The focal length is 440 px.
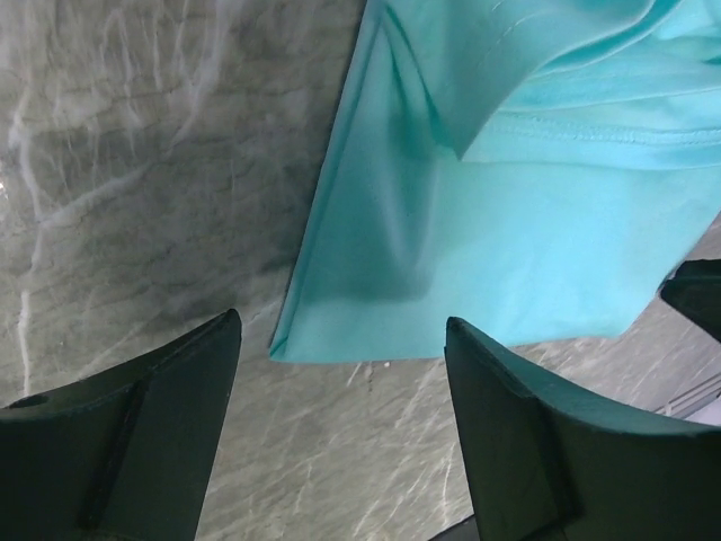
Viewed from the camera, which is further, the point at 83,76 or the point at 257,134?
the point at 257,134

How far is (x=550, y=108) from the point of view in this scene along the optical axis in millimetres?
155

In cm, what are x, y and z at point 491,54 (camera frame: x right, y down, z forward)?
(3.8, -6.3, 12.5)

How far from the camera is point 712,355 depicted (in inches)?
20.80

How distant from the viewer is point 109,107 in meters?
0.110

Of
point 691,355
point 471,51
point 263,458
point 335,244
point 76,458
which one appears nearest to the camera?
point 76,458

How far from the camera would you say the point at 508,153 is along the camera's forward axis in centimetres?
16.2

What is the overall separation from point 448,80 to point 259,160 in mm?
63

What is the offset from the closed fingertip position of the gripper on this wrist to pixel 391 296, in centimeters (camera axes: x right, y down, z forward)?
(1.9, -0.8, 3.3)

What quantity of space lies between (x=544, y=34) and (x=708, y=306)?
19.0 cm

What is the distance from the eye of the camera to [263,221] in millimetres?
147

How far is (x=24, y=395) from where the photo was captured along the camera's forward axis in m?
0.140

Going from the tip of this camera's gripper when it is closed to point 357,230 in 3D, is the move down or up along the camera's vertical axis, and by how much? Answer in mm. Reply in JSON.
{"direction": "up", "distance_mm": 33}

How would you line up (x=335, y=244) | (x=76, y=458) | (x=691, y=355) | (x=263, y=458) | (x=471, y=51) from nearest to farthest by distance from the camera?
1. (x=76, y=458)
2. (x=471, y=51)
3. (x=335, y=244)
4. (x=263, y=458)
5. (x=691, y=355)

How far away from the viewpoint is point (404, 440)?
0.274m

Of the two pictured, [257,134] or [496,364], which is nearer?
[496,364]

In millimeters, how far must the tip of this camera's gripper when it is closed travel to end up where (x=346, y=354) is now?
44

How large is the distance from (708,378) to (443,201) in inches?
24.63

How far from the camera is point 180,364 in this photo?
10.2cm

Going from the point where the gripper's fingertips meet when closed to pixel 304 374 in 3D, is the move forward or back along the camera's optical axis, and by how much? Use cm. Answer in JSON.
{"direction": "forward", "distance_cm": 4.8}

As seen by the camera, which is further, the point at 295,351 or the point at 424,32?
the point at 295,351

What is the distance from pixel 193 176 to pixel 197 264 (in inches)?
1.19

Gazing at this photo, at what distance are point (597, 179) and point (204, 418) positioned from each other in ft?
0.613

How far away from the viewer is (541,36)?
4.73 inches

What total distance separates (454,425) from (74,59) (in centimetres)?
27.9

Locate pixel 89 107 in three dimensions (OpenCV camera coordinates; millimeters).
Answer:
(-66, -41, 108)

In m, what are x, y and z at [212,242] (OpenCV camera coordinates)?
(-0.047, -0.010, 0.142)
